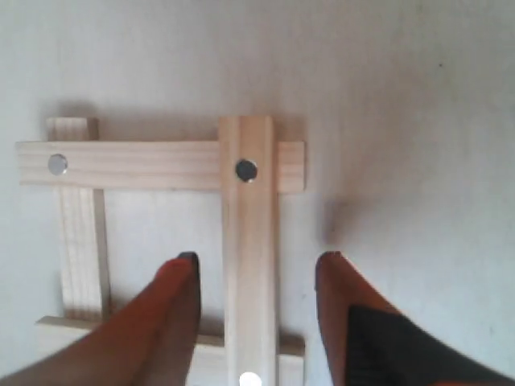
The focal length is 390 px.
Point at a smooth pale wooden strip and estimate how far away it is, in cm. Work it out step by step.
Position in the image: (245, 137)
Edges: (224, 252), (275, 250)
Apparent span = √((275 - 224)² + (252 - 250)²) = 51 px
True span ≈ 1.7 cm
Depth = focal length × true span / apparent span = 390 × 1.7 / 51 = 13.0 cm
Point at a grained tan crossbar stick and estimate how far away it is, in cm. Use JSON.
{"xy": [251, 166], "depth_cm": 12.3}
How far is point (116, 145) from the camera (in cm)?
13.9
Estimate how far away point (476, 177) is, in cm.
12.4
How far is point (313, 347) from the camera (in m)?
0.144
